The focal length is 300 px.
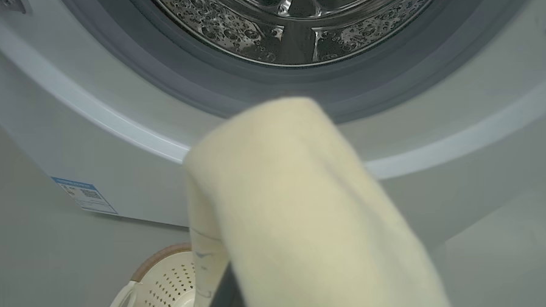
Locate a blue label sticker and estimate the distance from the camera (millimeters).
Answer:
[83, 195], 473 millimeters

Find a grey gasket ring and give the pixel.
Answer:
(155, 63)

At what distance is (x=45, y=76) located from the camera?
0.891ft

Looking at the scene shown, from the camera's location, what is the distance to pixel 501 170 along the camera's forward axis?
0.933 feet

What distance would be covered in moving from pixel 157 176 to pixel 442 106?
32.9cm

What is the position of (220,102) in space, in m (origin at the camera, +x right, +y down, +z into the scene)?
(-0.050, -0.049, 0.287)

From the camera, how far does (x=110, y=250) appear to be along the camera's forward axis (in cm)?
51.1

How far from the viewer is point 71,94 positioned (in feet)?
0.947

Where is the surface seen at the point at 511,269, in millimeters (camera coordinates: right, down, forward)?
(458, 224, 551)

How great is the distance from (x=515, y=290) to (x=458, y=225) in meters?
0.288

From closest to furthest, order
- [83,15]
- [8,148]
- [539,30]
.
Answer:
[539,30]
[83,15]
[8,148]

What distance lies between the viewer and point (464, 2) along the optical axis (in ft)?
0.619

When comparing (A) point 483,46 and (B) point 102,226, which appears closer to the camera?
(A) point 483,46

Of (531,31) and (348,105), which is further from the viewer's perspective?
(348,105)

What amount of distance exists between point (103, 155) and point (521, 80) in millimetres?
417

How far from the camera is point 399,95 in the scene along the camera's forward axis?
248 millimetres

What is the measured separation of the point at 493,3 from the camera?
176 millimetres

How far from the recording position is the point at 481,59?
0.697 feet

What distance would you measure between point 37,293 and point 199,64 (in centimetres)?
45.4
